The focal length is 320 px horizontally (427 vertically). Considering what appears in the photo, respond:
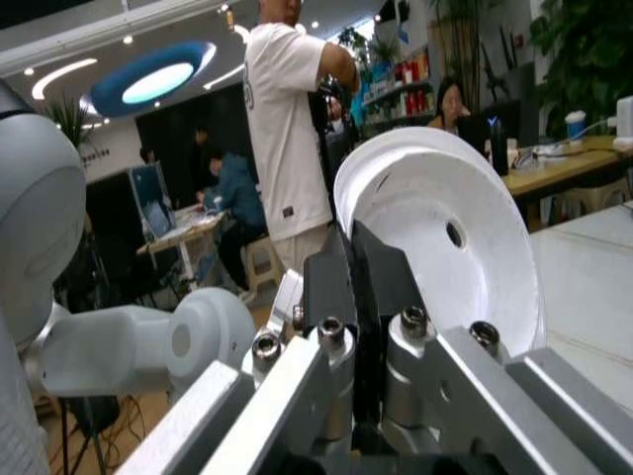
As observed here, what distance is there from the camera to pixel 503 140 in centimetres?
155.5

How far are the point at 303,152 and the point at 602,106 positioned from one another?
219.6 cm

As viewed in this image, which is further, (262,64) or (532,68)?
(532,68)

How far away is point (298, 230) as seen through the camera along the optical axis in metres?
1.377

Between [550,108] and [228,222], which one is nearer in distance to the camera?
[550,108]

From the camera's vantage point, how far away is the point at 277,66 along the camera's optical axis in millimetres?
1210

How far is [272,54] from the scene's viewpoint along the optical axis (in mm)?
1201

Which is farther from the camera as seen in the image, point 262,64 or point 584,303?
point 262,64

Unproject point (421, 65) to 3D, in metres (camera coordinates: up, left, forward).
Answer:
(1.216, -1.013, 2.970)

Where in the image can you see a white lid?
(446, 247)

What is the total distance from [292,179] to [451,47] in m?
3.258

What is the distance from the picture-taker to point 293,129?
1320mm

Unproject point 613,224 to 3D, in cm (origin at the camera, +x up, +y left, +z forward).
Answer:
(3.1, -80.8, 84.9)

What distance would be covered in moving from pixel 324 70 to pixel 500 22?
302.3cm

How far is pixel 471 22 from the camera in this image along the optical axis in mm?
3548

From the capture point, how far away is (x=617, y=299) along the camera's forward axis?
0.609m

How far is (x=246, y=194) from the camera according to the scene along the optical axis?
316.2 cm

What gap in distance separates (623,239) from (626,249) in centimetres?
4.8
